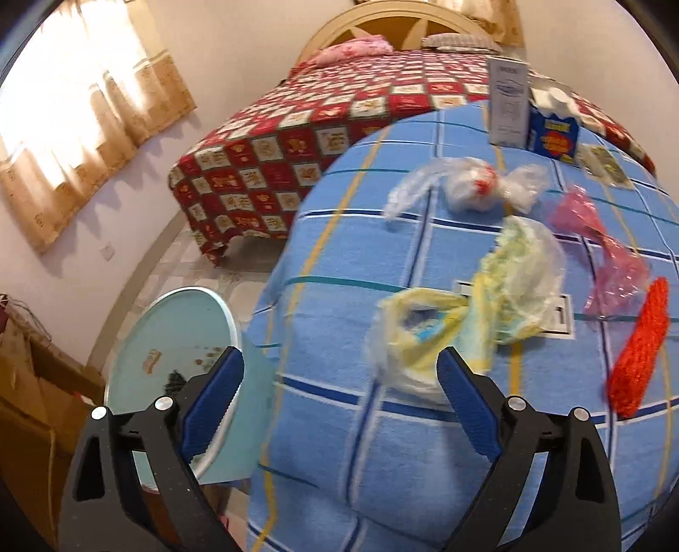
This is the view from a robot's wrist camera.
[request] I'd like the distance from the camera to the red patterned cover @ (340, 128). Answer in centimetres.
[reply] 57.2 centimetres, roughly.
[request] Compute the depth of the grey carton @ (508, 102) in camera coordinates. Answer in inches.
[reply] Depth: 9.1 inches.
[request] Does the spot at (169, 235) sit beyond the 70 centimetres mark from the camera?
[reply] Yes.
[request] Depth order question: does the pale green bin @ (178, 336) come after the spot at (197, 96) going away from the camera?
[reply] No.
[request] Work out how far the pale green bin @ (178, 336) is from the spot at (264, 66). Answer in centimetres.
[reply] Looks like 289.0 centimetres.
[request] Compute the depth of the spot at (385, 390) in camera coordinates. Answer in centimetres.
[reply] Its depth is about 13.7 centimetres.
